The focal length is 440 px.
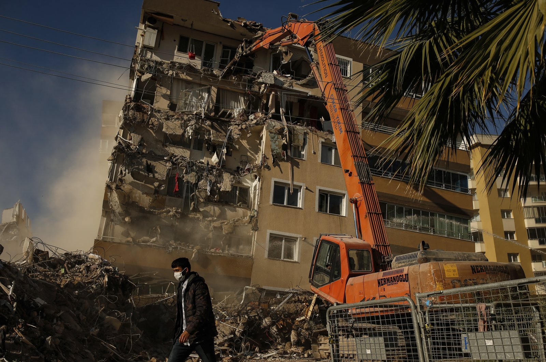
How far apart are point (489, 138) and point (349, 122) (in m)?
23.8

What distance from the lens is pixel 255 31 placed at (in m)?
24.8

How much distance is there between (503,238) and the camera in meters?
31.8

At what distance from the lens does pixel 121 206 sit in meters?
19.0

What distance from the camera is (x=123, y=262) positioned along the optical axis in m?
17.7

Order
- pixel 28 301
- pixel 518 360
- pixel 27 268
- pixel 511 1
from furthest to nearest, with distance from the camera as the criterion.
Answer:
pixel 27 268, pixel 28 301, pixel 511 1, pixel 518 360

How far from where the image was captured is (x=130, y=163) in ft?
64.6

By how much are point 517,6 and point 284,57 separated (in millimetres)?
23529

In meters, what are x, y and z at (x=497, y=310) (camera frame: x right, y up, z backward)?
(1.90, -1.10, -3.69)

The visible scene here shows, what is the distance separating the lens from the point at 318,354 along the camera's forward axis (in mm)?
12133

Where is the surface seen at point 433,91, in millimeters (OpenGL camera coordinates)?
(1535, 850, -4152)

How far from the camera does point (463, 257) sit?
856 cm

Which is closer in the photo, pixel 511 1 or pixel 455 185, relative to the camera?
pixel 511 1

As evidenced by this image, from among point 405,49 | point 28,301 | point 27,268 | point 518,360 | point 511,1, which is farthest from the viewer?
point 27,268

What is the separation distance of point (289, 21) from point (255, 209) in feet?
29.2

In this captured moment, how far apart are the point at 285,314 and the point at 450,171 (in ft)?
50.9

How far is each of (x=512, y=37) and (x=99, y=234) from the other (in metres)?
18.1

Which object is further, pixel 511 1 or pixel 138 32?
pixel 138 32

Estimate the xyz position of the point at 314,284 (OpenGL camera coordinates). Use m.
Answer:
(1.11, -2.76, -11.67)

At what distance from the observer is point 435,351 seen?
4.03 metres

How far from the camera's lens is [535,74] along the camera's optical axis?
4.31m

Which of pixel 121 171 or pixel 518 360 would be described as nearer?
pixel 518 360

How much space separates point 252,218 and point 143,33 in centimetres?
1160
